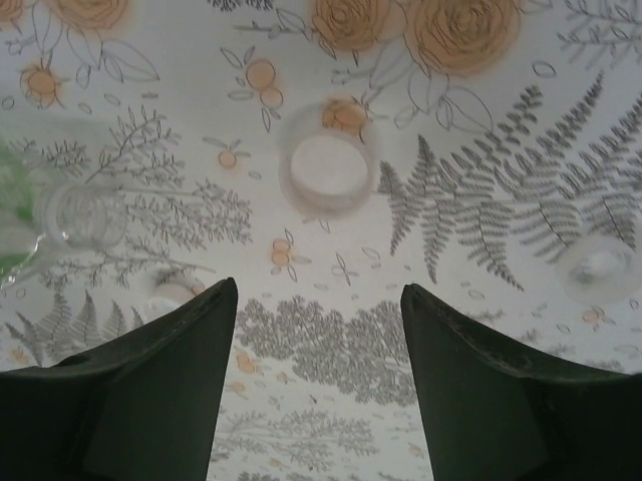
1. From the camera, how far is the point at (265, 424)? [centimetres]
29.7 centimetres, roughly.
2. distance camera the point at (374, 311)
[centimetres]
About 22.1 centimetres from the camera.
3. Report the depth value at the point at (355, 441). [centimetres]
That's 29.2 centimetres.
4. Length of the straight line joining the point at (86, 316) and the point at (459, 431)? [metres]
~0.256 metres
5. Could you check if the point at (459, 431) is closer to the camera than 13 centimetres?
Yes
